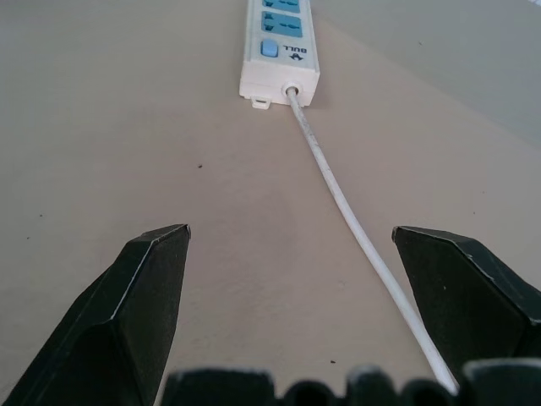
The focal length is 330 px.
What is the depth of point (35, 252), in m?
0.178
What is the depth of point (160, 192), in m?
0.216
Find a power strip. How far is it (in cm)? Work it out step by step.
Position in the image: (281, 54)
Edge pixels: (244, 54), (316, 54)
Apparent size = 316 − 244 = 72 px
Physical size ≈ 6.0 cm
Depth = focal length × physical size ÷ apparent size = 330 × 6.0 ÷ 72 = 27.5 cm
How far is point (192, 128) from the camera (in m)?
0.254
